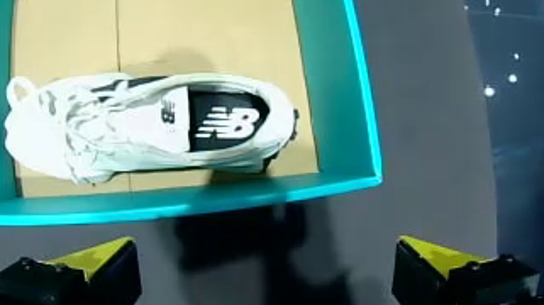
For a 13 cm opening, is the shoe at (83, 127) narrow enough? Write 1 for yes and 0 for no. 1
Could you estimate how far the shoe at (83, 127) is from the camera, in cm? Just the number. 28.7
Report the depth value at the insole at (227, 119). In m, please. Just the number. 0.339
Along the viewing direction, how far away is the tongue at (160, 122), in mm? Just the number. 280
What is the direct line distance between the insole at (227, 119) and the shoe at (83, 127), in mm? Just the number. 134
